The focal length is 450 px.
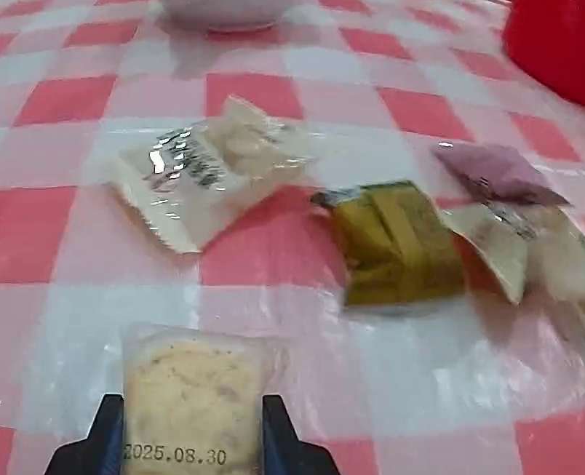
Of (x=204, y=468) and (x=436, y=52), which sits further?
(x=436, y=52)

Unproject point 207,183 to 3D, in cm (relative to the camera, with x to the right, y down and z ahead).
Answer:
(-3.2, -2.1, 17.1)

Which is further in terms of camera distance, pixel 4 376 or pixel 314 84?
pixel 314 84

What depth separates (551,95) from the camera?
14.17 inches

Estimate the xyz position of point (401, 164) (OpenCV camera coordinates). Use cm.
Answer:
(5.7, -3.8, 22.4)

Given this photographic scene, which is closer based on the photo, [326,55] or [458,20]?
[326,55]

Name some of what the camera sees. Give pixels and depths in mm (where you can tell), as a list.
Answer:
- purple wrapper (500, 172): 191 mm
- white biscuit packet (209, 169): 174 mm
- clear-wrapped cookie packet (190, 445)
- olive-green packet (398, 245): 152 mm

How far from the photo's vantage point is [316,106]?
0.252 metres

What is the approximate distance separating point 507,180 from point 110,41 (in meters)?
0.279

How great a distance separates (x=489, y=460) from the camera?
0.407ft

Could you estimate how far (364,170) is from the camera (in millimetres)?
216

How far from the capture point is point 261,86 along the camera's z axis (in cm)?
26.1

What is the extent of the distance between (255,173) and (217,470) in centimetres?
11.4

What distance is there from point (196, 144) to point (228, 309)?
0.074 metres

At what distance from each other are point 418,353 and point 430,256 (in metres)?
0.034

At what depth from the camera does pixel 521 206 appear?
0.174 metres

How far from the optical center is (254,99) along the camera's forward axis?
0.814ft

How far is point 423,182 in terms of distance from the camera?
21.8cm
